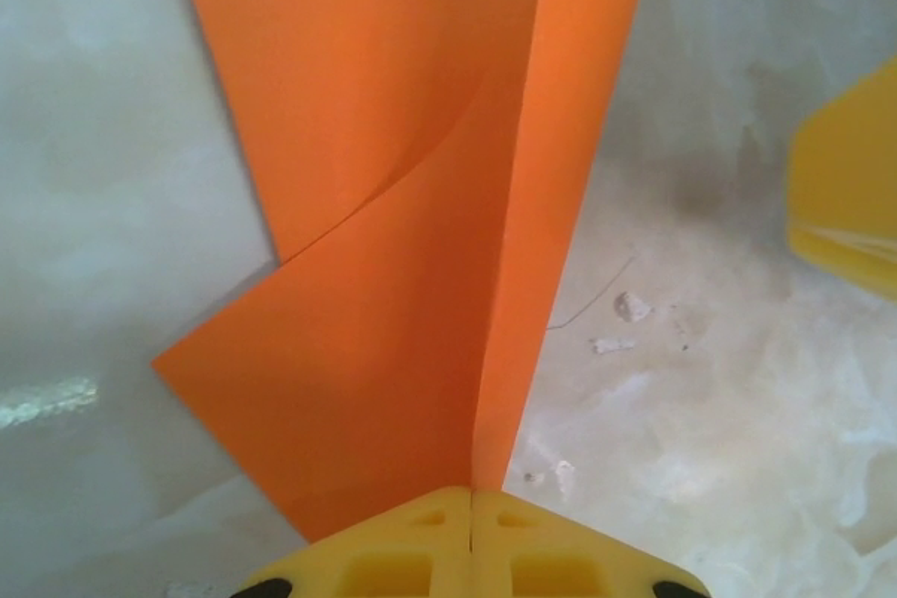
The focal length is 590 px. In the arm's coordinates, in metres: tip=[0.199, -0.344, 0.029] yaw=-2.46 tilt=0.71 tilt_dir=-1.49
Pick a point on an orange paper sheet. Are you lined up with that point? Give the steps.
Orange paper sheet: pixel (403, 240)
Spot straight below the gripper: (435, 500)
Offset right in the image ≈ -0.006 m
Offset up in the image ≈ 0.048 m
Image right, in the arm's axes = (cos(yaw), sin(yaw)) = (cos(-2.46), sin(-2.46)) = (-0.777, -0.630)
Image up, in the arm's axes = (-sin(yaw), cos(yaw)) = (0.630, -0.777)
Move = offset right × image right + offset up × image up = -0.006 × (-0.777, -0.630) + 0.048 × (0.630, -0.777) = (0.035, -0.034) m
New position = tip + move = (0.199, -0.344) + (0.035, -0.034) = (0.234, -0.378) m
Distance to move = √(0.035² + (-0.034)²) = 0.049 m
Lined up (within 0.02 m)? 0.049 ≥ 0.02, so no
